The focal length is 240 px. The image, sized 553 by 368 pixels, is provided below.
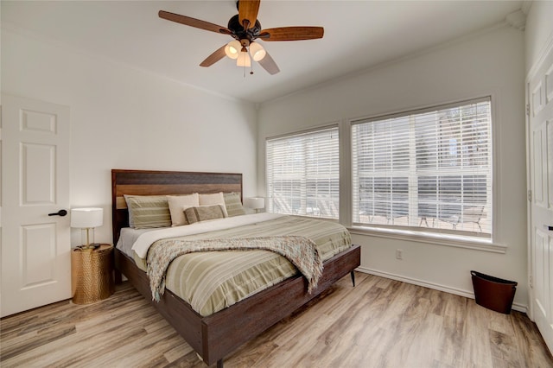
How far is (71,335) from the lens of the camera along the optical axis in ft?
6.57

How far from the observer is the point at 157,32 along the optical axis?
8.13 feet

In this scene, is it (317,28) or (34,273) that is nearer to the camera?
(317,28)

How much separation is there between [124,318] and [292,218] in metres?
2.17

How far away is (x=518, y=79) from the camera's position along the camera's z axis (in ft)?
7.71

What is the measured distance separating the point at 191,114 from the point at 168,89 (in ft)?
1.53

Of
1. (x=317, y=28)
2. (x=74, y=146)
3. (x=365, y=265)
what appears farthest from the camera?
(x=365, y=265)

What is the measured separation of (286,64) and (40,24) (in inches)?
102

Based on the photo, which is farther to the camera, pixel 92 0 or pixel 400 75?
pixel 400 75

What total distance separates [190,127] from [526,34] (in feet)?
13.4

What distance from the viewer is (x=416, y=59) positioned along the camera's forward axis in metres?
2.95

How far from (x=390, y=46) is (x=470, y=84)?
0.95 m

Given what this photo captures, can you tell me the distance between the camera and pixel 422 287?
113 inches

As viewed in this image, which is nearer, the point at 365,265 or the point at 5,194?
the point at 5,194

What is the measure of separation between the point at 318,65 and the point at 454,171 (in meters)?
2.13

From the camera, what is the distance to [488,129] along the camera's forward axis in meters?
2.54

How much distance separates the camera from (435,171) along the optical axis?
9.33 feet

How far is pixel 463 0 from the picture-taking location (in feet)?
6.91

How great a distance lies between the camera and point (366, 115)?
3342 mm

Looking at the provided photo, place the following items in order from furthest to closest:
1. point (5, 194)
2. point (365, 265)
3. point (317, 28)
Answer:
point (365, 265) > point (5, 194) > point (317, 28)

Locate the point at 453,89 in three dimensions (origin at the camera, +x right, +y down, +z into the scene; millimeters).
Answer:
(1998, -1070, 2703)

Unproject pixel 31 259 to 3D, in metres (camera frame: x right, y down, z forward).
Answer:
(-2.48, 0.77, 2.42)

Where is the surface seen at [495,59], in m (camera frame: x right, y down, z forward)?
(2.26, -1.29, 2.46)
